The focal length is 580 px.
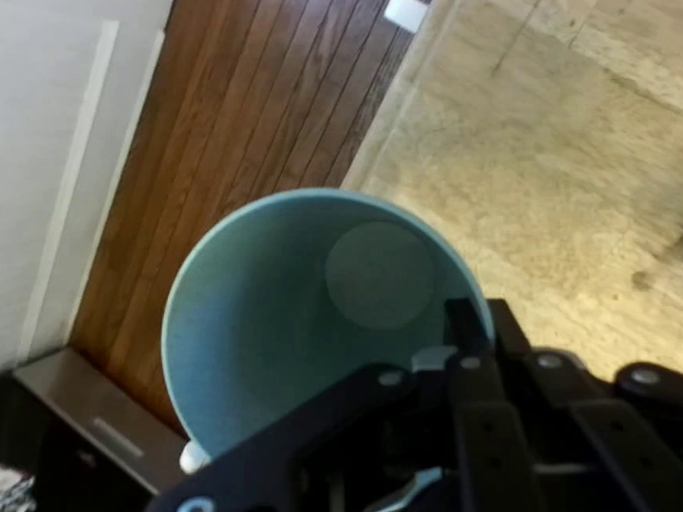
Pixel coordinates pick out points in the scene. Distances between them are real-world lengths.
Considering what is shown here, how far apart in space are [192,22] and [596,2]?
3.975 feet

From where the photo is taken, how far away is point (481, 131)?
356 millimetres

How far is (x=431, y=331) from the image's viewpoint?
9.51 inches

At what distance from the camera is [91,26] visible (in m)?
1.21

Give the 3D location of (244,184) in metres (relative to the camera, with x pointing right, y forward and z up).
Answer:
(-0.229, 1.396, 0.171)

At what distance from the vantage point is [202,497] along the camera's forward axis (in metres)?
0.09

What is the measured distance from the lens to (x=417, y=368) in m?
0.13

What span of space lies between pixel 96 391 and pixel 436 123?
5.488 ft

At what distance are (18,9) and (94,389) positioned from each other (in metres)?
1.10

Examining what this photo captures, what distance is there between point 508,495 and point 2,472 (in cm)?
173.1

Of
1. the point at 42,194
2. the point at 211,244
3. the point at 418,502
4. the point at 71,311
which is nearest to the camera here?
the point at 418,502

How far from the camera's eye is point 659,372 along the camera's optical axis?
0.12 meters

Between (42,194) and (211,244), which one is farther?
(42,194)

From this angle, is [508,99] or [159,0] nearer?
[508,99]

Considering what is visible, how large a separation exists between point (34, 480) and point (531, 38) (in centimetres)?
164.4

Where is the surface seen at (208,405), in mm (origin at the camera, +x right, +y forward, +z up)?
(-39, 174, -44)

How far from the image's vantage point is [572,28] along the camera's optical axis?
0.32 metres

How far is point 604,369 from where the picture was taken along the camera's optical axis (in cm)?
35.8

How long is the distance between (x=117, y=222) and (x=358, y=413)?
1.63 meters

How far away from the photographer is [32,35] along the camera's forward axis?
3.634 feet

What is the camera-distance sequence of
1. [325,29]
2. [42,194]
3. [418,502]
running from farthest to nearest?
1. [42,194]
2. [325,29]
3. [418,502]

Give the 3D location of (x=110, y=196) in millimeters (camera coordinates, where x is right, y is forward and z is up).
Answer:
(-611, 1579, 157)

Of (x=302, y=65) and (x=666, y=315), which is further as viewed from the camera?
(x=302, y=65)
